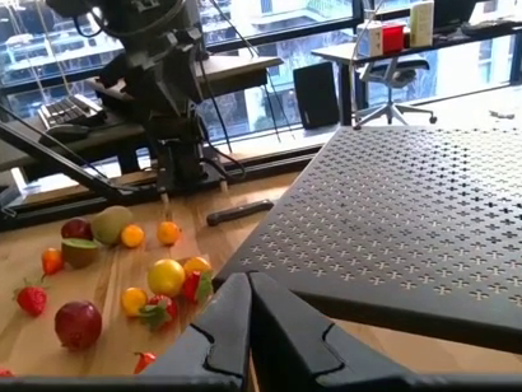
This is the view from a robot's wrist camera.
Input: Consider two statements: the red strawberry located at (159,312) is to the right of the fruit located at (77,320), and the red strawberry located at (159,312) is to the left of the fruit located at (77,320). Which statement fails, the first claim or the second claim?
Output: the second claim
Input: If your gaze crosses the photo side to side and lands on the red strawberry located at (159,312) later than the fruit located at (77,320), which edge is it heading toward, left or right?
Output: right
